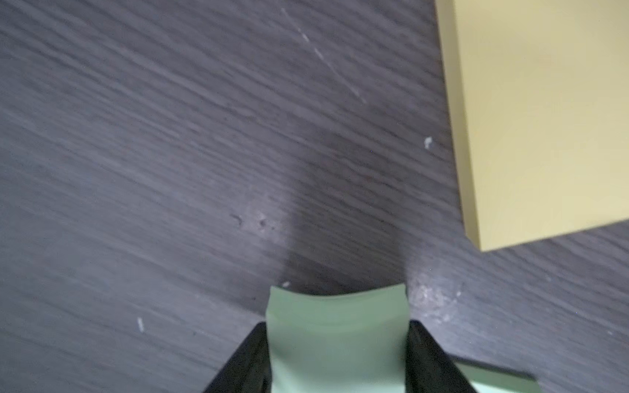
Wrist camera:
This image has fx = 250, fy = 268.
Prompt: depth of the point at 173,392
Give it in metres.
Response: Its depth is about 0.120 metres.

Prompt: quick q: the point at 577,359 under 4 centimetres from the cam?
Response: no

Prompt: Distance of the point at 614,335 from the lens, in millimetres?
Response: The point at 614,335 sits about 89 millimetres away.

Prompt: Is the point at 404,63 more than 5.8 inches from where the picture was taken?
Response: no

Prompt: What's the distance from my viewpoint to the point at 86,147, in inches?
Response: Around 3.5 inches.

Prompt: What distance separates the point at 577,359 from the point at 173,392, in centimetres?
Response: Roughly 17.8 centimetres in a straight line.

